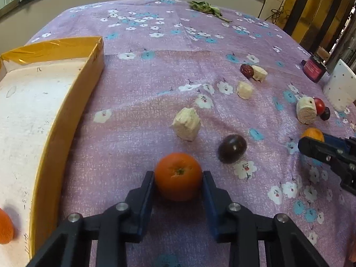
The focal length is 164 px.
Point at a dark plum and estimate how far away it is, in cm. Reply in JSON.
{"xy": [232, 148], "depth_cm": 12.9}
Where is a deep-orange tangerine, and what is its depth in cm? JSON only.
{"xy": [178, 175], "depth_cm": 10.2}
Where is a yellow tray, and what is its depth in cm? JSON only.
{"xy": [55, 120], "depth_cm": 9.5}
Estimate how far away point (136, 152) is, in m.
0.14
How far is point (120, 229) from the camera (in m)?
0.06
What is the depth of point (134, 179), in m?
0.12
